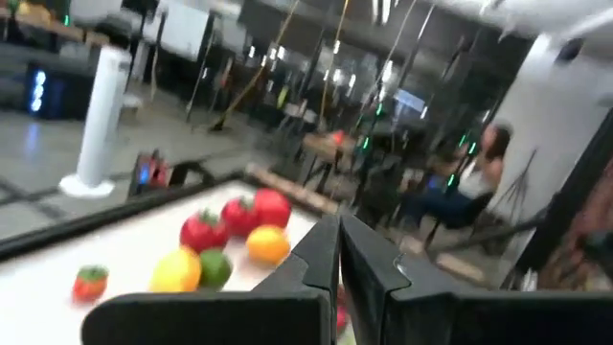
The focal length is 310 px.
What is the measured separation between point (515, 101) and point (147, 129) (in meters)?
4.899

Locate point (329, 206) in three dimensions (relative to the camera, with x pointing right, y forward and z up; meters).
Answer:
(0.057, 0.899, -0.089)

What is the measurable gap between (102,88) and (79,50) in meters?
2.076

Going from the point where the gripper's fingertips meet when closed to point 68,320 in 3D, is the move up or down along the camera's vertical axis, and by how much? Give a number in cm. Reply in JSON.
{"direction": "down", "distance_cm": 12.3}

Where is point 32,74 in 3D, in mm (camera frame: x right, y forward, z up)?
(-2505, 2775, 915)

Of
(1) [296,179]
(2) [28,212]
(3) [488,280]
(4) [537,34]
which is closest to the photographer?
(3) [488,280]

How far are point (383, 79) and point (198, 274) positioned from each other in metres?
4.455

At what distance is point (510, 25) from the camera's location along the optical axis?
404.6cm

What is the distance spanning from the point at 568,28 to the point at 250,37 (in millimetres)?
4094

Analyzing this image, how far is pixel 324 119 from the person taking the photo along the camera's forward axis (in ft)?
15.152

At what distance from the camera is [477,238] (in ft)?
2.349

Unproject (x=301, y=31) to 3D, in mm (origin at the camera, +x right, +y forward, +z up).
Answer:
(-115, 4382, 2047)

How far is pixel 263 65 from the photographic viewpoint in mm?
4545

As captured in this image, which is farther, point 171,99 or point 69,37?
point 171,99

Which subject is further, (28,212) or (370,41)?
(370,41)

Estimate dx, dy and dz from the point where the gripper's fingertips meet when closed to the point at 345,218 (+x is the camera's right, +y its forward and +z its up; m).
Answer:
(0.002, -0.007, 0.005)

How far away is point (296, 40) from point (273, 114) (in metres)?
1.126

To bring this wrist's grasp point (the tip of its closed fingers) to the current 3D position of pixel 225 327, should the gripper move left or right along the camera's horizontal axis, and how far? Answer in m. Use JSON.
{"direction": "left", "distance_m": 0.020}

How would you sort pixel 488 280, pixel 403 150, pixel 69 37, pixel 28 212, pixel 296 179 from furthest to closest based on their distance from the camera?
pixel 69 37 > pixel 296 179 > pixel 28 212 > pixel 488 280 > pixel 403 150

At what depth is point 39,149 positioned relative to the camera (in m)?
2.332

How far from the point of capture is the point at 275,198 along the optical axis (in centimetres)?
61.9

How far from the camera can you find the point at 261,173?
36.79 inches

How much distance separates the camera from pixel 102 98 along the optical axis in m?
1.912

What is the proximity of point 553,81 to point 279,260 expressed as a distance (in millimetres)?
5157

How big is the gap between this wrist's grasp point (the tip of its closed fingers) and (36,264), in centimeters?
40.2

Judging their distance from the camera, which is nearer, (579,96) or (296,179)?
(296,179)

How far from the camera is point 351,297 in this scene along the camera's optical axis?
0.088m
